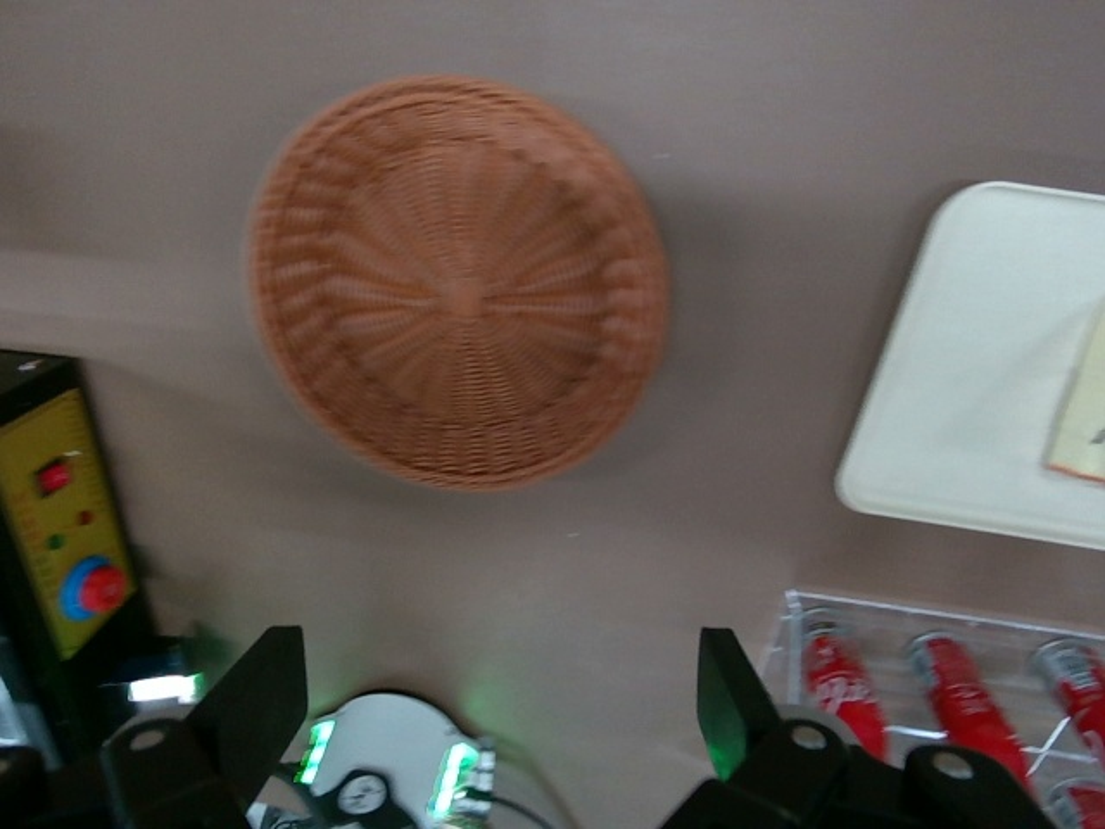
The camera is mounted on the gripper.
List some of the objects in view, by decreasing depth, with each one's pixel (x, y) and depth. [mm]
- clear plastic container: [1002, 651]; 617 mm
- yellow black control box: [73, 610]; 591 mm
- red soda bottle: [836, 677]; 551 mm
- red soda bottle: [964, 707]; 548 mm
- round wicker basket: [467, 289]; 504 mm
- white plastic tray: [1005, 291]; 472 mm

